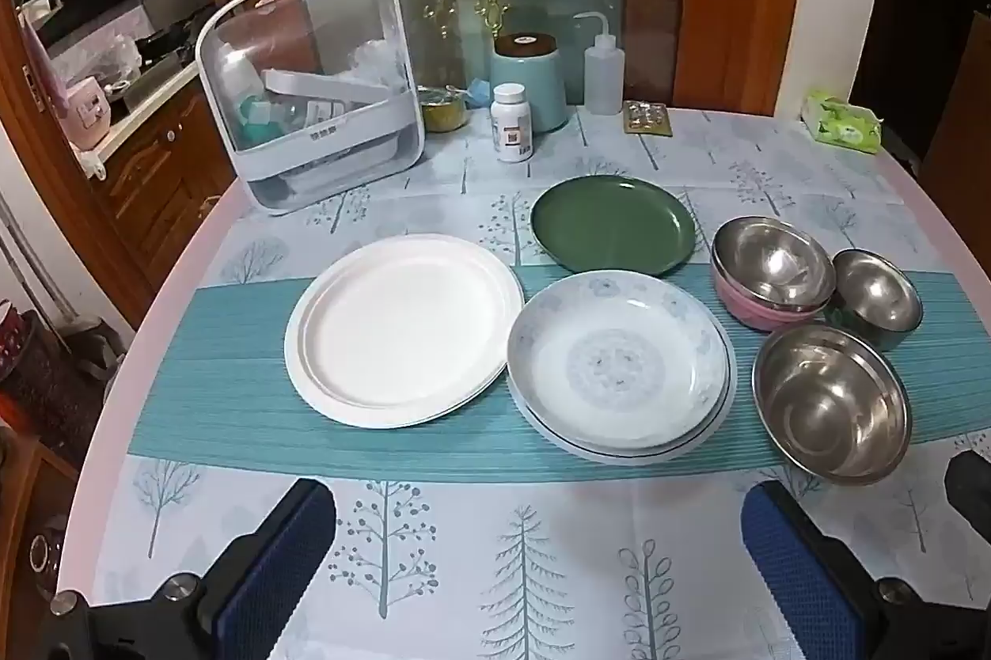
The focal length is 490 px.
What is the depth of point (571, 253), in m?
0.50
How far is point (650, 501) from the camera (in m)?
0.34
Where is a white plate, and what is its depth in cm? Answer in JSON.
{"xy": [401, 329], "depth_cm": 44.8}
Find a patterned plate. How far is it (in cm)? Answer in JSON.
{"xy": [616, 355], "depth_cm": 42.0}
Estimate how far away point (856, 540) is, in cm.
30.5
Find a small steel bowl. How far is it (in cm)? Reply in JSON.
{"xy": [877, 293], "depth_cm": 41.0}
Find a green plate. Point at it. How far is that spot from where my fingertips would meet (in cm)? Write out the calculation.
Where the fingertips would meet: at (532, 474), depth ≈ 13.1 cm
Green plate: at (611, 222), depth ≈ 52.5 cm
Ahead = object depth - fingertip depth = 52.5 - 13.1 = 39.4 cm
Right of the fingertips ≈ 8.6 cm
Down from the fingertips ≈ -17.2 cm
Straight-line distance = √(ahead² + right² + down²) = √(39.4² + 8.6² + (-17.2)²) = 43.8 cm
